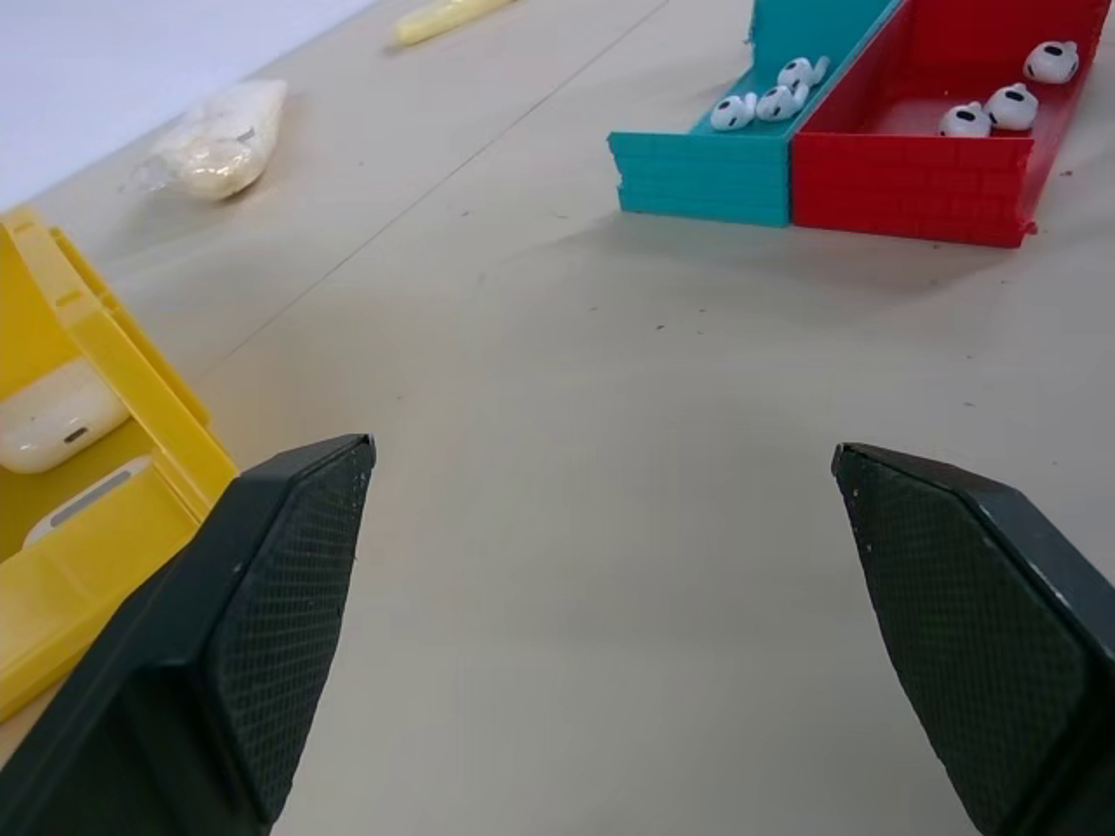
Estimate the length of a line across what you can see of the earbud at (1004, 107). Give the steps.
True size ~ 1.9 cm
Endpoints: (986, 107), (1037, 107)
Size in the image = 1037 - 986 = 51 px
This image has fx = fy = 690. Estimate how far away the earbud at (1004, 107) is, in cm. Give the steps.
Distance = focal length * true size / size in the image = 690 * 1.9 / 51 = 25.7 cm
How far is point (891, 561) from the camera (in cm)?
8.7
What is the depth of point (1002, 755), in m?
0.065
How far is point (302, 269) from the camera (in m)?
0.388
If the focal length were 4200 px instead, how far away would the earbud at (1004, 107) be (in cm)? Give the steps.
Distance = focal length * true size / size in the image = 4200 * 1.9 / 51 = 156.5 cm
